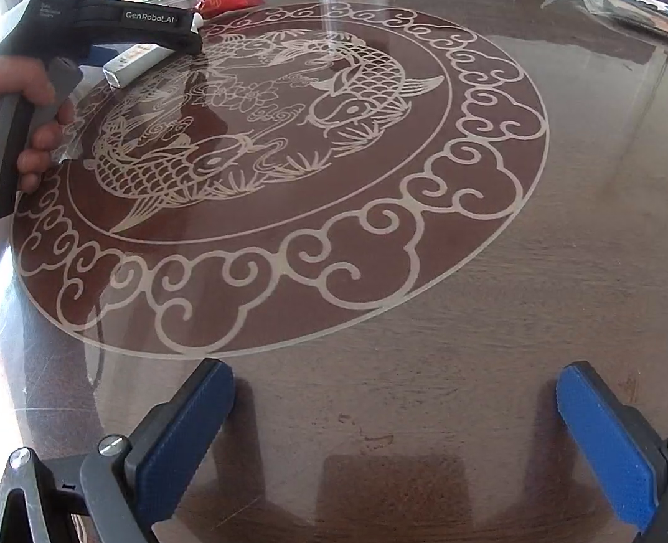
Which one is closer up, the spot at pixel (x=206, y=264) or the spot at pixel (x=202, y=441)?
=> the spot at pixel (x=202, y=441)
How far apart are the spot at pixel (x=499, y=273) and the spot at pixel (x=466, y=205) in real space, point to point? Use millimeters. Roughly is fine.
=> 34 mm
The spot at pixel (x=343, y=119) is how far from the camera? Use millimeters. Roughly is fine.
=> 186 mm
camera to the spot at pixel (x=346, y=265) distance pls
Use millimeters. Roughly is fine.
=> 139 mm
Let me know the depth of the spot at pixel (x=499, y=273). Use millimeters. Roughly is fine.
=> 129 mm
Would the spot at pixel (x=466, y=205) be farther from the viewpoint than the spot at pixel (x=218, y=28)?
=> no
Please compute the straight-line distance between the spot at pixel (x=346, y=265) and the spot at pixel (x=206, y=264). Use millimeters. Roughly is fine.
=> 56 mm
